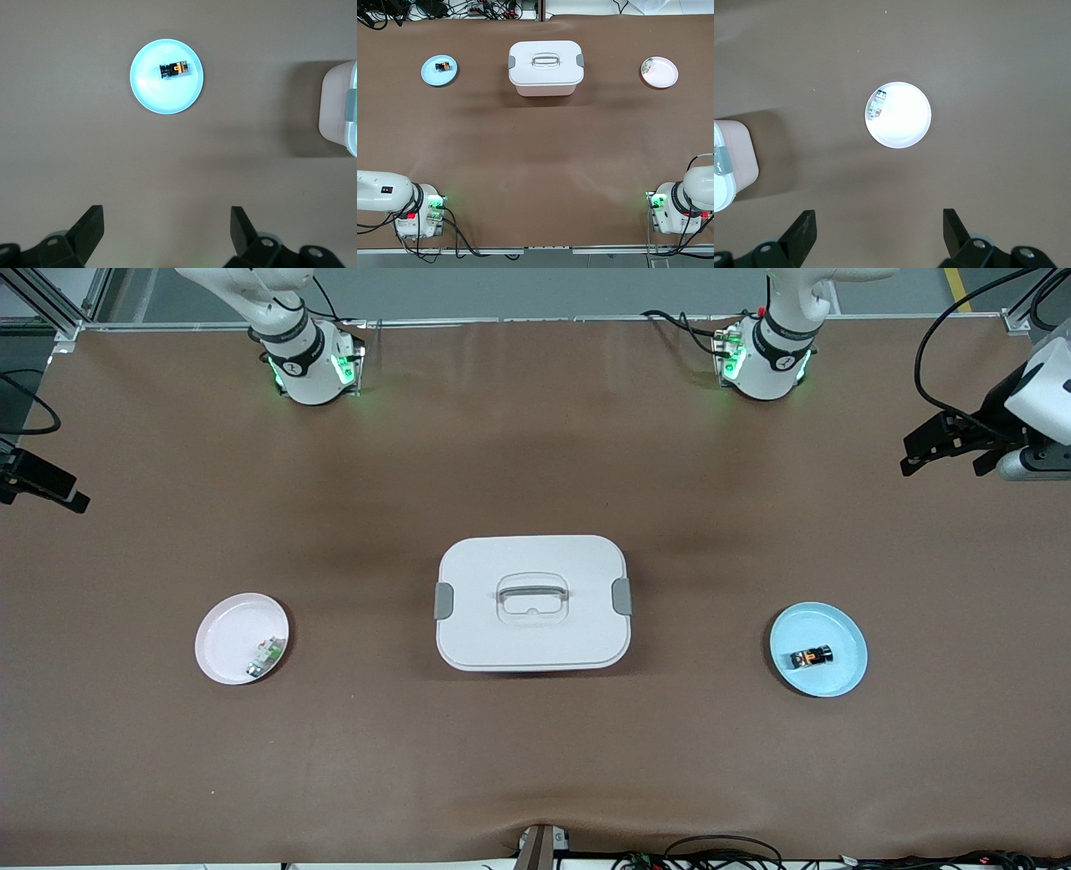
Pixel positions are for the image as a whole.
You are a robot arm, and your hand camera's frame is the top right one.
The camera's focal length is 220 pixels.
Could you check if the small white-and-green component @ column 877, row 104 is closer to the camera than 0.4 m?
no
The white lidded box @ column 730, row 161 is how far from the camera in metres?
0.504 m
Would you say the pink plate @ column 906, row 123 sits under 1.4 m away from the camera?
yes
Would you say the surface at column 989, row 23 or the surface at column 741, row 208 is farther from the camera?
the surface at column 741, row 208
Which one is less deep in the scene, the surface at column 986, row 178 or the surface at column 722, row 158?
the surface at column 722, row 158
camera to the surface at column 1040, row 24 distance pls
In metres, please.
0.574 m
